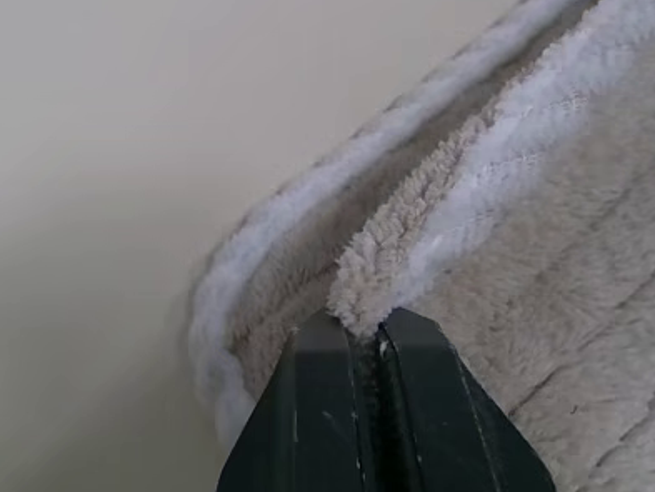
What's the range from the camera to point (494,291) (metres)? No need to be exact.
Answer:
0.10
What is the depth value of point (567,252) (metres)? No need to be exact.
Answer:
0.10
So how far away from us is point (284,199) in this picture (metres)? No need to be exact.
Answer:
0.11
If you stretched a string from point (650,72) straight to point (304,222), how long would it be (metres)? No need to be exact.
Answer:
0.07
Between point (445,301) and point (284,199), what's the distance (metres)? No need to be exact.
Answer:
0.03
